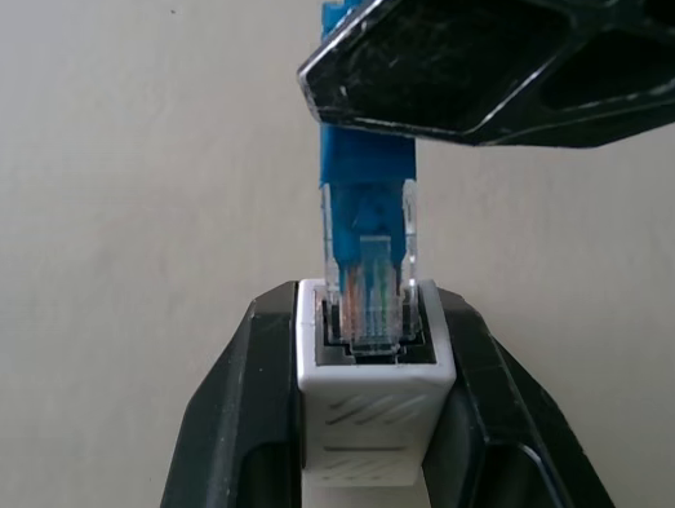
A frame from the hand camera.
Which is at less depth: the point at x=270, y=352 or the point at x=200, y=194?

the point at x=270, y=352

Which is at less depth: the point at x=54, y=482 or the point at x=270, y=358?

the point at x=270, y=358

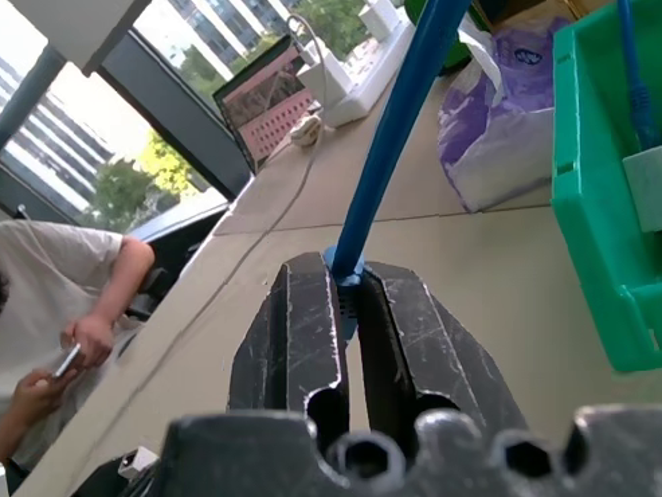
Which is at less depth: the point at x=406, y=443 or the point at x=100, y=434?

the point at x=406, y=443

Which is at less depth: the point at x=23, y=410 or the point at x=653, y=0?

the point at x=653, y=0

